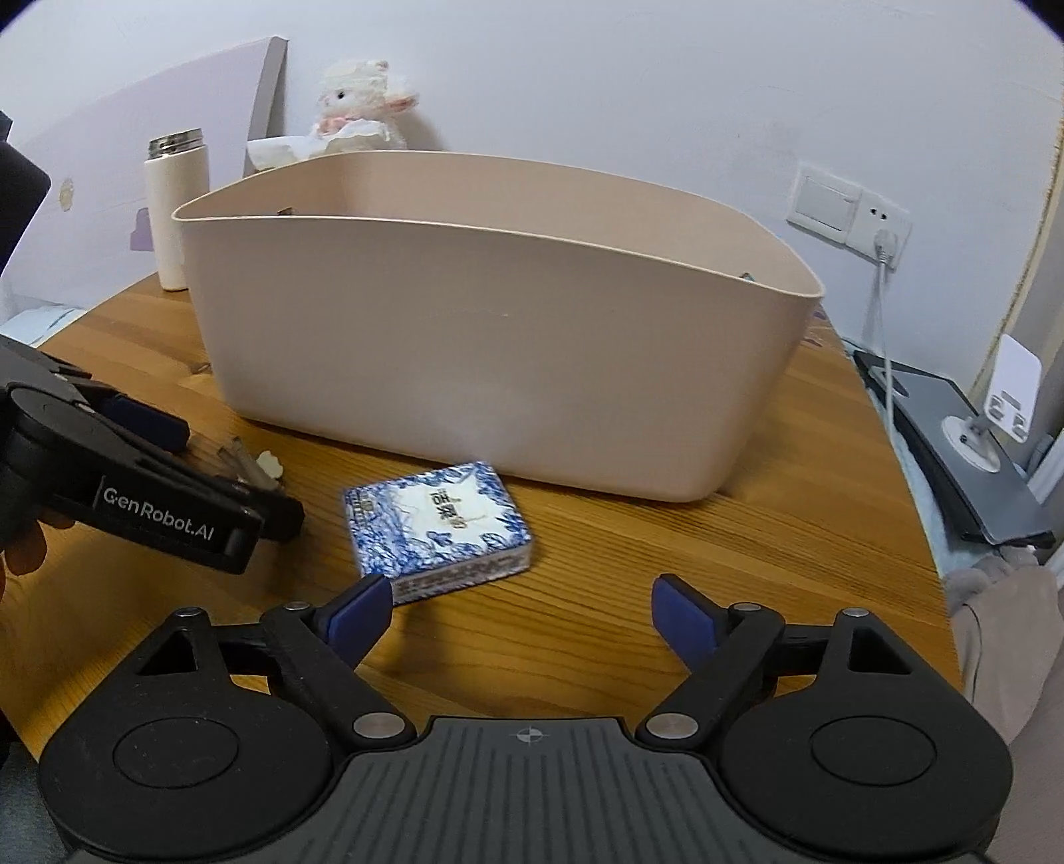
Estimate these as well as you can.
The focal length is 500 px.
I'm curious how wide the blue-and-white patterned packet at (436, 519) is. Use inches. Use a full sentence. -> To fit around the blue-and-white patterned packet at (436, 519), the fingers should spread 2.6in.
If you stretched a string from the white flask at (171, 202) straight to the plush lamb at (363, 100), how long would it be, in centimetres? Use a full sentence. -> The direct distance between the white flask at (171, 202) and the plush lamb at (363, 100) works out to 30.9cm.
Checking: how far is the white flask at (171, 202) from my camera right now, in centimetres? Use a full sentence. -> Relative to the camera, the white flask at (171, 202) sits at a depth of 31.3cm.
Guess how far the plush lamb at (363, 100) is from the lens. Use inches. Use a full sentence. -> The plush lamb at (363, 100) is at a depth of 19.1in.
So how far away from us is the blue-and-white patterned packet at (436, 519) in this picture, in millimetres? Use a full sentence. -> The distance between the lens and the blue-and-white patterned packet at (436, 519) is 184mm.
